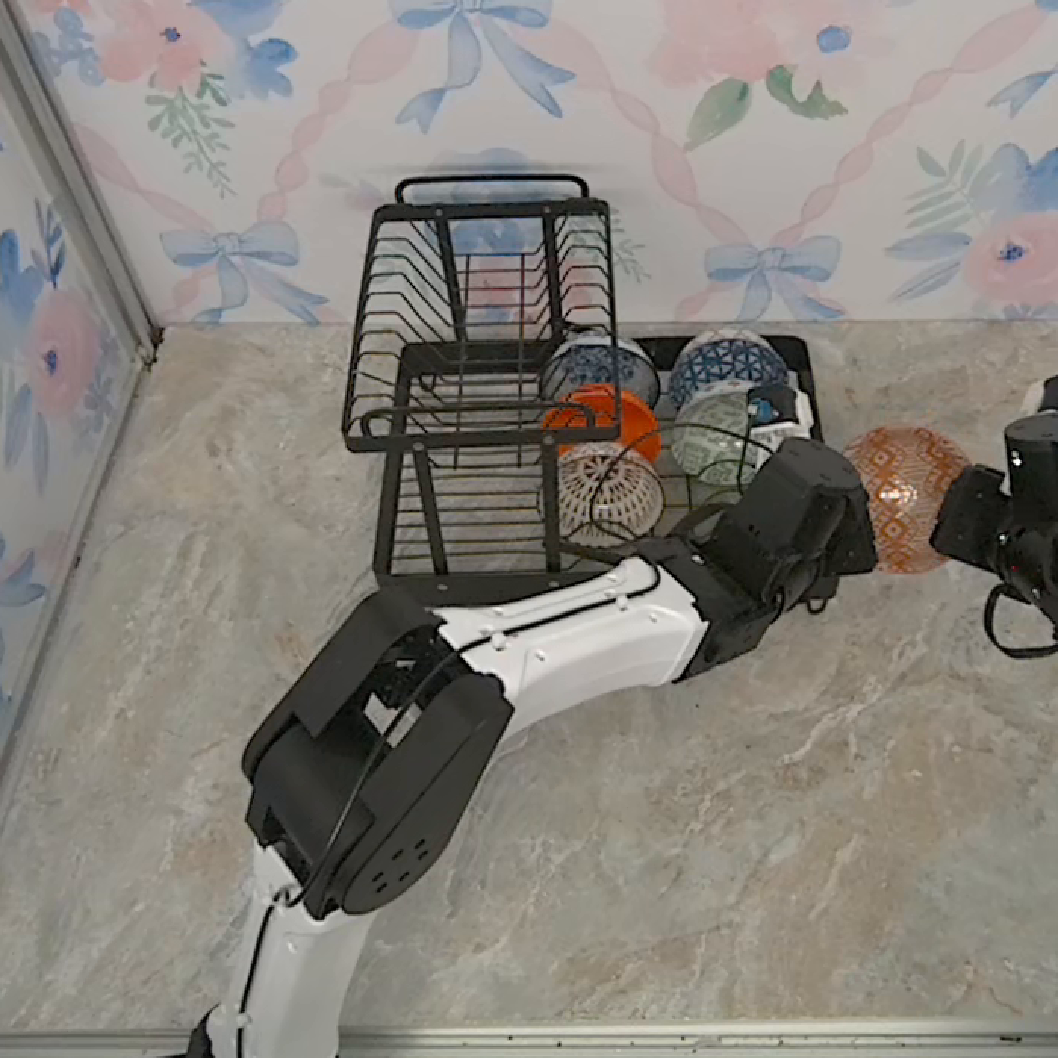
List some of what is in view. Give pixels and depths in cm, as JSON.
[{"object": "blue triangle pattern bowl", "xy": [725, 354], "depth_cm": 112.6}, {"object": "orange plastic bowl", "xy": [589, 416], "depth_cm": 80.8}, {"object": "blue floral bowl", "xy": [592, 359], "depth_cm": 112.0}]
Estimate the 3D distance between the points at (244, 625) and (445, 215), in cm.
40.4
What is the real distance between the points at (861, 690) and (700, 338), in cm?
35.8
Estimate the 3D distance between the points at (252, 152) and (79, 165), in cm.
16.0
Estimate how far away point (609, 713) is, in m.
0.952
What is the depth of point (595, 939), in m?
0.839
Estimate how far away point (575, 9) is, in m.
0.980
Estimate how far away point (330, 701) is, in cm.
53.2
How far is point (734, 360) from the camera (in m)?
1.130
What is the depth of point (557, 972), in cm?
82.5
